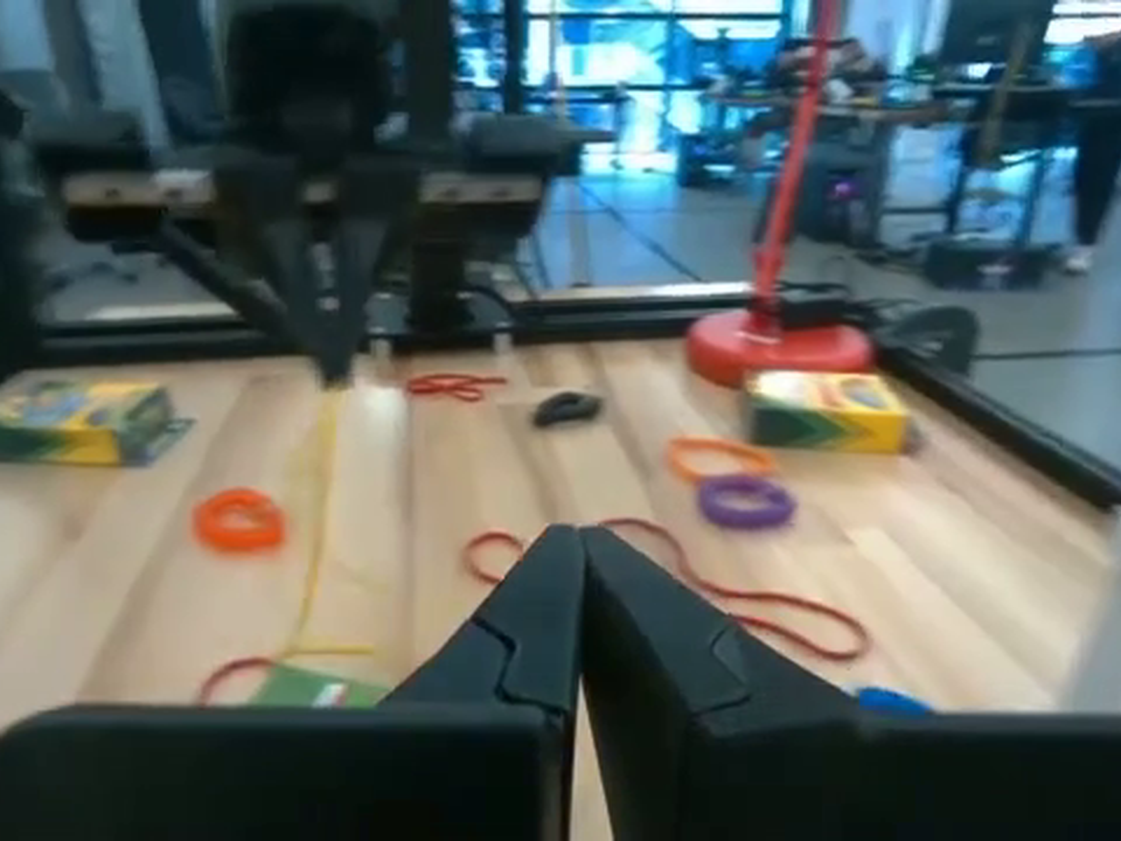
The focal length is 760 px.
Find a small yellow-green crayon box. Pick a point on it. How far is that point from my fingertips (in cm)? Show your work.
Where the fingertips would meet: at (591, 553), depth ≈ 10.9 cm
Small yellow-green crayon box: at (837, 412), depth ≈ 49.0 cm
Ahead = object depth − fingertip depth = 49.0 − 10.9 = 38.1 cm
Right of the fingertips ≈ 19.7 cm
Down from the fingertips ≈ -2.6 cm
Total distance = √(ahead² + right² + down²) = √(38.1² + 19.7² + (-2.6)²) = 43.0 cm
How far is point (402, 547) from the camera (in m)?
0.401
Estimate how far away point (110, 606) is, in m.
0.359
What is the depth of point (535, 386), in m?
0.605
